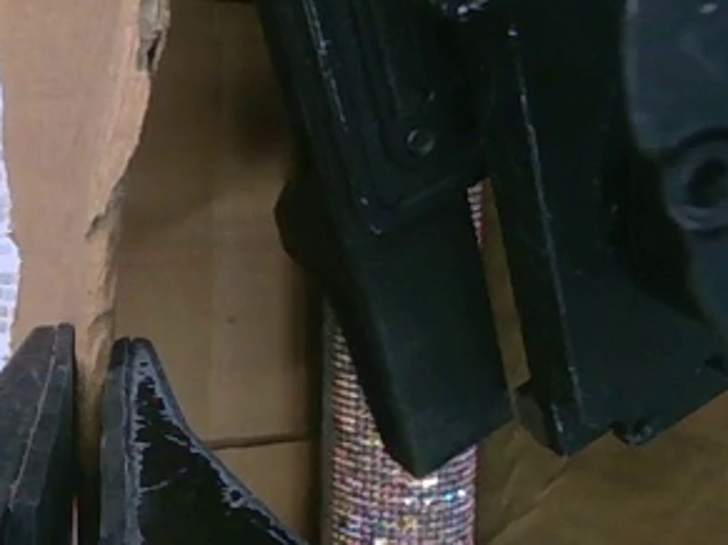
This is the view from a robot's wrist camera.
Where along the depth axis is the surface at column 176, row 316, counting from the camera?
A. 47.4 cm
B. 83.0 cm
C. 27.1 cm
D. 145.2 cm
C
Checking: how far is the surface at column 561, row 138 from my camera right now?
A. 14.5 cm
B. 24.5 cm
A
distance the surface at column 604, row 288 and the surface at column 176, row 316
A. 7.9 cm
B. 4.5 cm
C. 13.8 cm
C
